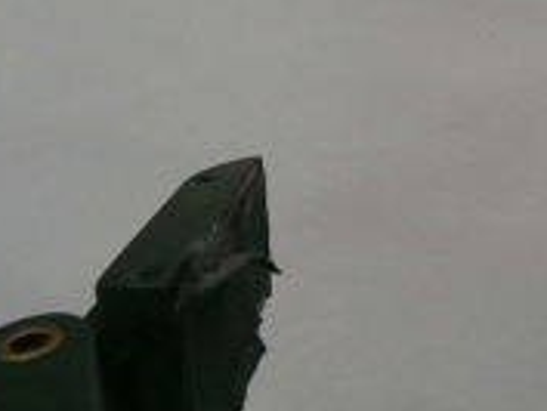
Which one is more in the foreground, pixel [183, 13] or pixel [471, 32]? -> pixel [471, 32]
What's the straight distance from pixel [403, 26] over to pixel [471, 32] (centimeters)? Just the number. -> 2.5
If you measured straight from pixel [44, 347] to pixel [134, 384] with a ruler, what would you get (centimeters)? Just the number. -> 1.0
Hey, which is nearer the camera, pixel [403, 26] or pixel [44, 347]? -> pixel [44, 347]
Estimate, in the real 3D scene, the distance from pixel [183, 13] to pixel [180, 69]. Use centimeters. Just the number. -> 2.9
